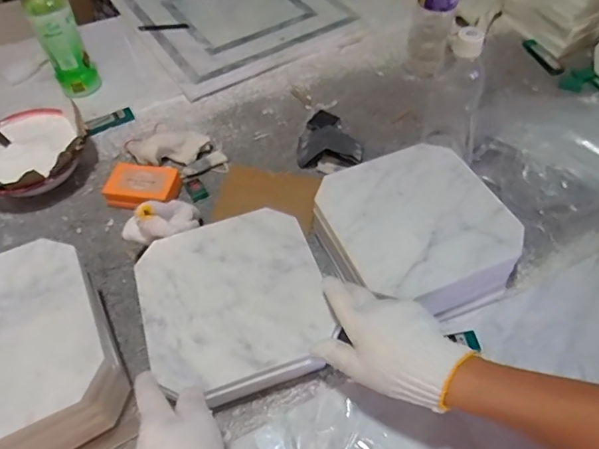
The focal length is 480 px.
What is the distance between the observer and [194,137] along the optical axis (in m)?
0.743

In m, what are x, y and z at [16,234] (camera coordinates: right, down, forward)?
(-0.394, 0.014, 0.675)

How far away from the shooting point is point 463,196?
1.922 feet

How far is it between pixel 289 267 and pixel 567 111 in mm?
522

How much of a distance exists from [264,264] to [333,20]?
0.606m

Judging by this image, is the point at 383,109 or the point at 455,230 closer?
the point at 455,230

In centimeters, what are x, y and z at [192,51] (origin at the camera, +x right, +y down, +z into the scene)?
(-20.1, -32.4, 90.6)

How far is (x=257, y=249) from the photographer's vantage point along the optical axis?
572 mm

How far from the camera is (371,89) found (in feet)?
2.774

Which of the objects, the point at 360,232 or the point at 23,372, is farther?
the point at 360,232

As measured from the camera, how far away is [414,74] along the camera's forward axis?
881 mm

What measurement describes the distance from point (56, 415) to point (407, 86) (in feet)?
2.378

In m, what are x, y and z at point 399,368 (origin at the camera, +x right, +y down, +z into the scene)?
(0.085, 0.123, 0.413)

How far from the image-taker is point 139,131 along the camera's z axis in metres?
0.786

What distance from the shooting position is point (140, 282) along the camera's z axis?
553 mm

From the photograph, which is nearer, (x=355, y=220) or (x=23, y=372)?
(x=23, y=372)

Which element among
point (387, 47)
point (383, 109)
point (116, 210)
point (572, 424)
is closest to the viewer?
point (572, 424)

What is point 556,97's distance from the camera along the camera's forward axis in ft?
2.607

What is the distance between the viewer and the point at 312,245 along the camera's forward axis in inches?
25.52

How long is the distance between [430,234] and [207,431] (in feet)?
1.034

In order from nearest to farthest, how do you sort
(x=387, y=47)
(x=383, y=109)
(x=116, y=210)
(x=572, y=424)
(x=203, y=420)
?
(x=572, y=424)
(x=203, y=420)
(x=116, y=210)
(x=383, y=109)
(x=387, y=47)

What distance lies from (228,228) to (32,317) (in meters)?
0.228

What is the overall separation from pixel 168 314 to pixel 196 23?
0.683 metres
